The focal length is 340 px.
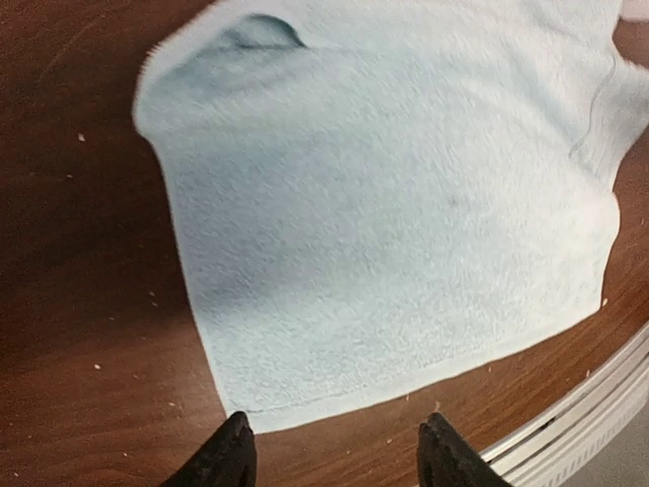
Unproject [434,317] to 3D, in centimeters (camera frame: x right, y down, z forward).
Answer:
(6.1, 3.8, 19.6)

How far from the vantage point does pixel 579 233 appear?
8.83 inches

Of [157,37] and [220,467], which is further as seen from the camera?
[157,37]

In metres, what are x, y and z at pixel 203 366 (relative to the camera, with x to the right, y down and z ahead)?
(-0.070, 0.061, 0.169)

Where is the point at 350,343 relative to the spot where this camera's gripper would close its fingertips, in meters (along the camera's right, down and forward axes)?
(0.008, -0.004, 0.091)

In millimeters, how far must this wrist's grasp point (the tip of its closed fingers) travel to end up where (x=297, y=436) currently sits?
110

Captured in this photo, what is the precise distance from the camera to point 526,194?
0.681 feet

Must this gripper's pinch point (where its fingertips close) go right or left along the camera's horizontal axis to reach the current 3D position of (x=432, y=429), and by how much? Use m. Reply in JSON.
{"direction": "right", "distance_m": 0.027}

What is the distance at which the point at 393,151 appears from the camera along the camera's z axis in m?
0.183

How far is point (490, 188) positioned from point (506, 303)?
0.256ft

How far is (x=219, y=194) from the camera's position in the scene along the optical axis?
0.164 m

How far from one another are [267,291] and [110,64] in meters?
0.157

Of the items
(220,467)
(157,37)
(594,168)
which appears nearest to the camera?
(220,467)

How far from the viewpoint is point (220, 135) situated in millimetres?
162

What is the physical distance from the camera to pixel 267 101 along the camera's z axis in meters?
0.165

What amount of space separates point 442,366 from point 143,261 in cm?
18.6

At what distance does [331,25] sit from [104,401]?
0.834 ft

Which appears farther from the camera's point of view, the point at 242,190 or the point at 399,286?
the point at 399,286

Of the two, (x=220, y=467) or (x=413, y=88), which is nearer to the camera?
(x=220, y=467)

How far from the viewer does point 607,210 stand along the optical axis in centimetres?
23.3

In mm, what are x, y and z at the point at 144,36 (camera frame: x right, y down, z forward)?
(-106, -123, 145)

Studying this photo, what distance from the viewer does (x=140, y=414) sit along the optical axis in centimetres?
16.3

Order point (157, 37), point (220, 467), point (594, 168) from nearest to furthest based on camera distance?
point (220, 467)
point (157, 37)
point (594, 168)

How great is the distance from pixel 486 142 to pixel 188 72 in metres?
0.182

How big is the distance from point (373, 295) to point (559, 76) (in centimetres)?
22.4

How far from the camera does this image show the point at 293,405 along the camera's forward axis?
181mm

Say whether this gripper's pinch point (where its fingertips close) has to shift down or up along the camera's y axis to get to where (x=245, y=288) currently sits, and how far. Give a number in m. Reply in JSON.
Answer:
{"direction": "up", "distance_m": 0.035}
